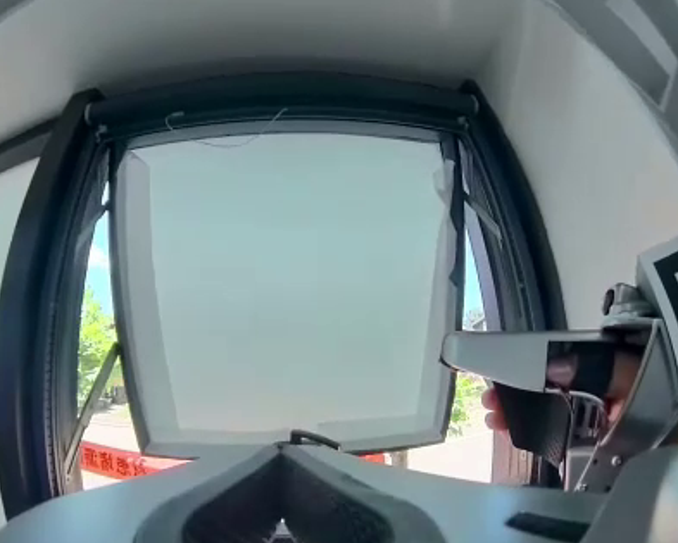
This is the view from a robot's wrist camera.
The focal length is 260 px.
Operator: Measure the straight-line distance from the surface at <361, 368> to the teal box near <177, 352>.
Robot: no teal box in view
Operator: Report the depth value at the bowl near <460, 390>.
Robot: not in this picture
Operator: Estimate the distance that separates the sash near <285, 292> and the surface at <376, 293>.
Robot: roughly 20.7 centimeters
